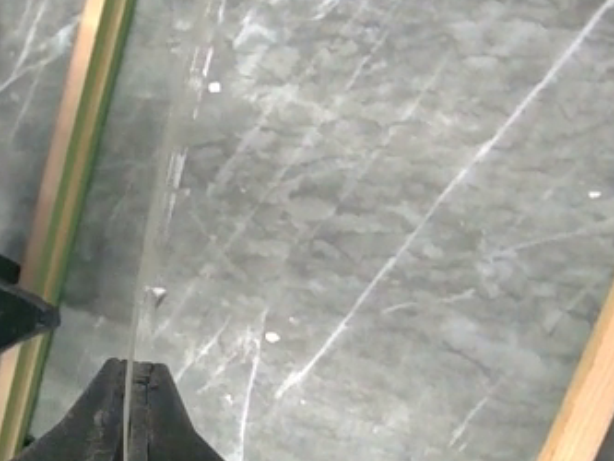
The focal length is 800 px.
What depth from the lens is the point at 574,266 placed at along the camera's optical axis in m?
0.375

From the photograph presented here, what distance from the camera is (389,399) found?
1.346 feet

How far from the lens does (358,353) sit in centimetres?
41.7

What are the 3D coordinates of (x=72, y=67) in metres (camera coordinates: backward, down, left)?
(-0.469, -0.098, 0.141)

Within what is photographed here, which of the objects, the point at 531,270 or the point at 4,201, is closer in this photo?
the point at 531,270

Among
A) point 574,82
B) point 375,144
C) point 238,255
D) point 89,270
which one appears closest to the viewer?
point 574,82

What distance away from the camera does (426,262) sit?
402 mm

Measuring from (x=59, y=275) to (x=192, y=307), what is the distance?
0.102 meters

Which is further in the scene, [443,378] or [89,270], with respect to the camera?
[89,270]

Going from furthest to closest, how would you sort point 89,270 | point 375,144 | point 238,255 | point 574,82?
point 89,270 > point 238,255 > point 375,144 > point 574,82

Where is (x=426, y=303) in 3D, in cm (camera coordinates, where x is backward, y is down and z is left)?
(-40.2, 3.6, -5.6)

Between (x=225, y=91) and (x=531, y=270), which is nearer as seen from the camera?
(x=531, y=270)

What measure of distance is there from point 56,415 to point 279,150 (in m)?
0.235

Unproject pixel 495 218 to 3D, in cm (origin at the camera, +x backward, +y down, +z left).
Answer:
(-38.9, -0.5, -8.4)

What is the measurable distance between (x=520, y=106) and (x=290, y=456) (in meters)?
0.212

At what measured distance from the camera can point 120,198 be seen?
48.1 cm

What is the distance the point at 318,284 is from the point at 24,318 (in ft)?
0.560

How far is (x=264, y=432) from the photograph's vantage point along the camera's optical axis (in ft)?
1.446

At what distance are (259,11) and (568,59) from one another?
0.521 feet

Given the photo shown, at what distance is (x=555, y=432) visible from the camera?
0.366 metres

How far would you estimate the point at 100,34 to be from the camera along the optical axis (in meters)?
0.467

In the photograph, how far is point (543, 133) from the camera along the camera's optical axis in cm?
38.0

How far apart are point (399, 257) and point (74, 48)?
8.99 inches
